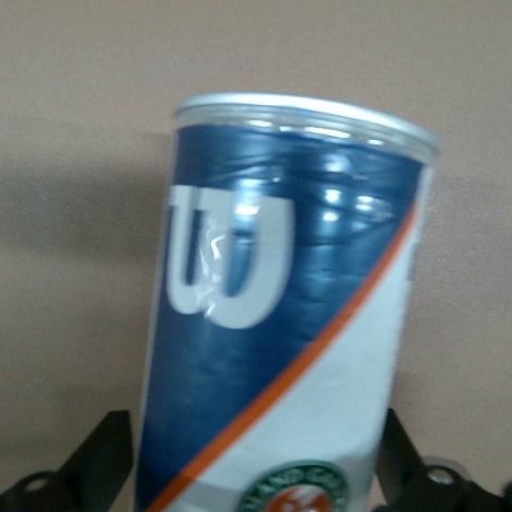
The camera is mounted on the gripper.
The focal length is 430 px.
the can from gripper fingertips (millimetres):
87
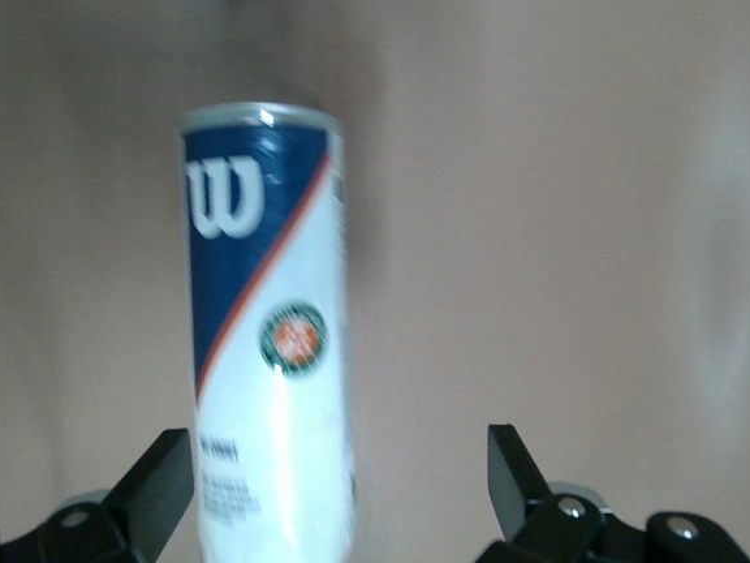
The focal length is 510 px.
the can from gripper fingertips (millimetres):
43
